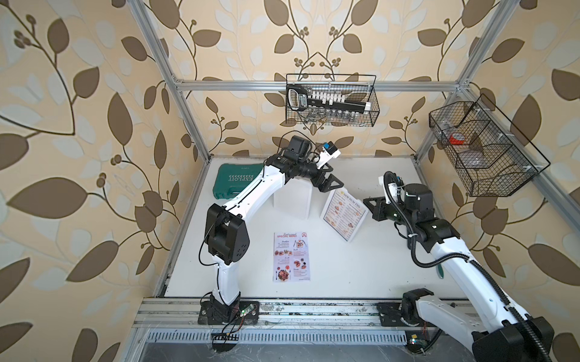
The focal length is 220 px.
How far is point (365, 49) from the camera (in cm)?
83.9
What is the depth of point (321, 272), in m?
0.843
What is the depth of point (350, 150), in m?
1.202
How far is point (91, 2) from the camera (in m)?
0.654
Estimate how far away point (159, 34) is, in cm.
80.9
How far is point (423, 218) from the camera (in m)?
0.580
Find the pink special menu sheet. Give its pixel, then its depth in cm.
(291, 257), 88.1 cm
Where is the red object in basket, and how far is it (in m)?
(456, 138), 0.819 m
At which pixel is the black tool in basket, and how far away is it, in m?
(298, 97), 0.861 m
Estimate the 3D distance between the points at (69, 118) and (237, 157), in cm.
72.9
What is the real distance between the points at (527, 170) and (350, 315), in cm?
69.2
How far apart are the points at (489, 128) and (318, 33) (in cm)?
67.9
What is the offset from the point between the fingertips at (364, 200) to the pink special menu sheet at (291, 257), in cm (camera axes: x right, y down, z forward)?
-25.7, 23.7, 10.6
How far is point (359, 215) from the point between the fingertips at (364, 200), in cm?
7.0
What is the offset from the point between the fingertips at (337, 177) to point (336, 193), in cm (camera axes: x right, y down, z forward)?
0.5, 6.0, 6.7
